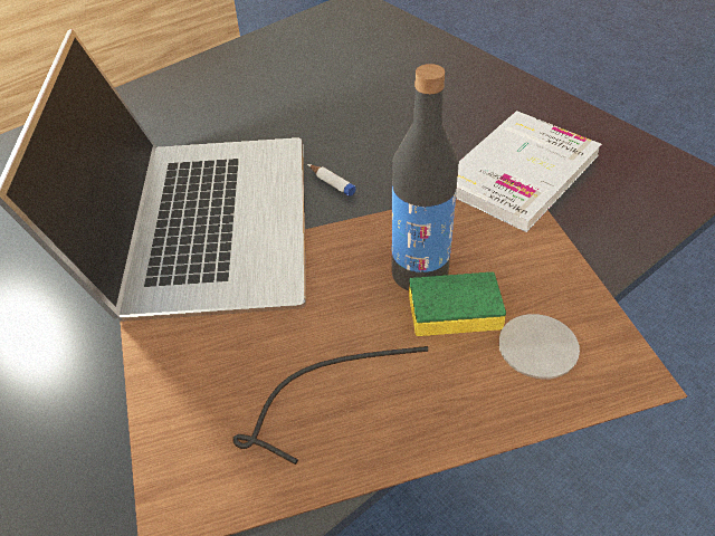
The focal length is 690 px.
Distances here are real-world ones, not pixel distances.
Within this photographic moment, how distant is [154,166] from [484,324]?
0.578 m

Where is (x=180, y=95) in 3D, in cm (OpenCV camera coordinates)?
(-32.1, -31.3, 125.2)

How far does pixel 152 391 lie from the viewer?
0.810 m

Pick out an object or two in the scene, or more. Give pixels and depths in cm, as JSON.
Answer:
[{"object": "book", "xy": [523, 169], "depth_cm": 103.7}, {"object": "bottle", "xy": [423, 187], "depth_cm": 77.3}, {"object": "laptop", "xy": [154, 204], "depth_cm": 102.2}, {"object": "sponge", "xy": [456, 304], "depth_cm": 84.6}]

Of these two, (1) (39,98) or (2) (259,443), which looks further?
(1) (39,98)

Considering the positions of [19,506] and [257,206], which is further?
[257,206]

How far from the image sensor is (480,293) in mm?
857

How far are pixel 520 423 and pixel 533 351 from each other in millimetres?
101

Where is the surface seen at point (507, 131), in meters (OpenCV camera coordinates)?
(0.240, -0.218, 1.104)

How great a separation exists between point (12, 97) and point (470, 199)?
135.8 cm

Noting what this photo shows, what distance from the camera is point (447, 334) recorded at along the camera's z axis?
855mm

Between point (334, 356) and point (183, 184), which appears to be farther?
point (183, 184)

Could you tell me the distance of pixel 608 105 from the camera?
2.658 meters

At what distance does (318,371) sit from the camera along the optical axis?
0.823 meters

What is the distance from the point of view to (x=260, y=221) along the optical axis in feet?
3.247

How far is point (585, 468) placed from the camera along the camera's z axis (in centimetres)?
163.6

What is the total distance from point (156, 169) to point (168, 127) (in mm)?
133

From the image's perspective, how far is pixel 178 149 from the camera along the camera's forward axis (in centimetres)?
111.6
